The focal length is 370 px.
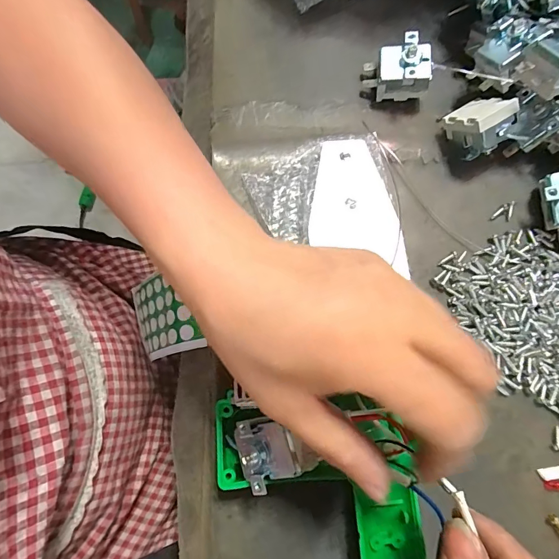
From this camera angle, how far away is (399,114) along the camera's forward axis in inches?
10.95

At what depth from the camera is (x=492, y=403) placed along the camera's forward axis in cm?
23.6

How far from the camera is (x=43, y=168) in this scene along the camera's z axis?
105.7cm

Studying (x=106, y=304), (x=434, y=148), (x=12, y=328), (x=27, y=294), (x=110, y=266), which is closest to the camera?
(x=12, y=328)

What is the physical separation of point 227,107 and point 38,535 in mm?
291

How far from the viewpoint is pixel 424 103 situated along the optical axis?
27.9 centimetres

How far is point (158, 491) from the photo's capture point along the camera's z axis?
330 millimetres

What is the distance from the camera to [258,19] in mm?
291

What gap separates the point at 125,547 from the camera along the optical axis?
1.026 feet

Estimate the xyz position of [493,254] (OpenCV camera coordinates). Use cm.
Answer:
(14.6, -1.7, 25.5)

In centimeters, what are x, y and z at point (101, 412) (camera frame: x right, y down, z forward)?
(-12.8, 9.5, 26.7)

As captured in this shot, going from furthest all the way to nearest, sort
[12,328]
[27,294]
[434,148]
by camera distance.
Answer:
[434,148] → [27,294] → [12,328]

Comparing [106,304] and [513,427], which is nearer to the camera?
[513,427]

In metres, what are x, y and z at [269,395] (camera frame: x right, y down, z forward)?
(-0.004, 0.044, 0.142)

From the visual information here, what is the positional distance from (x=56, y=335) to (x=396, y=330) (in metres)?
0.246

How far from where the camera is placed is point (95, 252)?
1.217 feet

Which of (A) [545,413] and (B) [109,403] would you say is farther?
(B) [109,403]

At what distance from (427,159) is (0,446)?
31.8 centimetres

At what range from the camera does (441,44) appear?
0.294 meters

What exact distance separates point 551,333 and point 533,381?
0.033 m

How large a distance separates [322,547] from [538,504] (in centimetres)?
13.3

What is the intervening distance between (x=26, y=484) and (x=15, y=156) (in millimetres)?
1247

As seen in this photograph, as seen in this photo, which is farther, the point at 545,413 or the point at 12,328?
the point at 545,413
